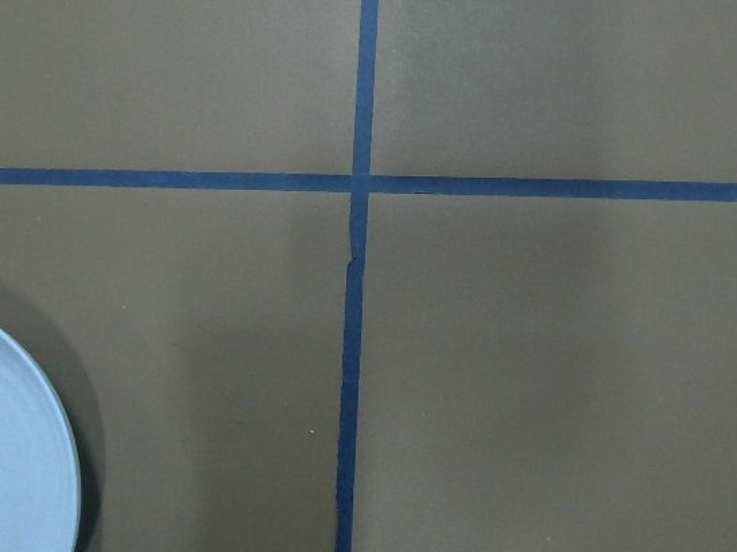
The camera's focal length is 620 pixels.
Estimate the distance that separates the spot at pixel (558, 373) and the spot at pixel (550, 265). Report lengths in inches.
2.3
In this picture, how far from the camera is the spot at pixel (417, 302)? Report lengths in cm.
35.1
